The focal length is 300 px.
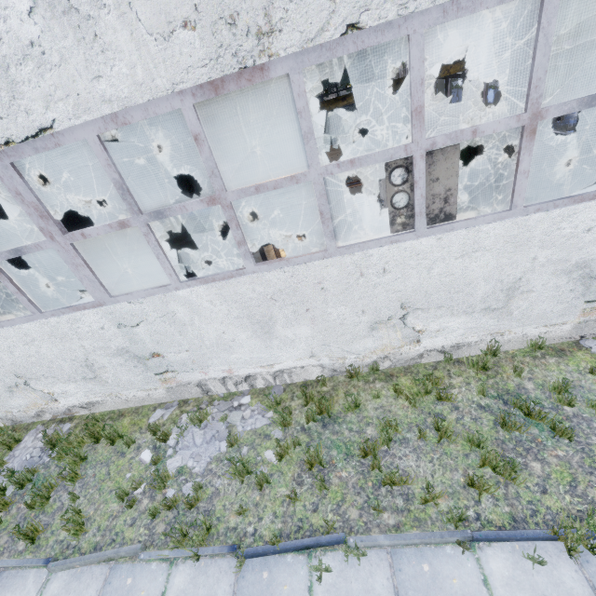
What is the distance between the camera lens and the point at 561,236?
4.30m

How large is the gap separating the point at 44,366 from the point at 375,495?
6.77 m

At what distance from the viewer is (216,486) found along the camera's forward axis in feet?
16.2

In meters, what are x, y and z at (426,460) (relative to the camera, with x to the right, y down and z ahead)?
(1.93, 2.43, 4.45)

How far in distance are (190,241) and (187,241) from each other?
94mm

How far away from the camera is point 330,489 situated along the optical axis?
4.47 meters

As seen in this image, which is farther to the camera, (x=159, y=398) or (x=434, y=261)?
(x=159, y=398)

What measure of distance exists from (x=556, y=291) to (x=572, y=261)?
0.56 meters

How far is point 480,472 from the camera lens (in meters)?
4.16

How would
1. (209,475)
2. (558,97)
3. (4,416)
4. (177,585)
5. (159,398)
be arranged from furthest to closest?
(558,97) > (4,416) > (159,398) > (209,475) > (177,585)

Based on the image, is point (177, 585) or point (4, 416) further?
point (4, 416)

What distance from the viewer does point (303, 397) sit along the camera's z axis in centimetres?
592

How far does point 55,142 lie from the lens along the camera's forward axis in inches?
148

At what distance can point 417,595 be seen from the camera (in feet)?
11.1

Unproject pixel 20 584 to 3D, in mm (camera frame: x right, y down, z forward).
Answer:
(-4147, 4287, 4461)

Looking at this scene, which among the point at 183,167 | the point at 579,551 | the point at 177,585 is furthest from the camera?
the point at 183,167

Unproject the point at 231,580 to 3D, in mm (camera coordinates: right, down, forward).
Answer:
(-870, 3692, 3893)

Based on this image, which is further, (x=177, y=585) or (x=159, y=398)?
(x=159, y=398)

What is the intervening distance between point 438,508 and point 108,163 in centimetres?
629

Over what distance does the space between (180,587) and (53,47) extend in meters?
6.67

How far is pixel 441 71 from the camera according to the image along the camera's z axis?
151 inches

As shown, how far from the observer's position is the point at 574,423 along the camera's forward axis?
436 centimetres

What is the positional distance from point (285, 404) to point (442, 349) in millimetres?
3205
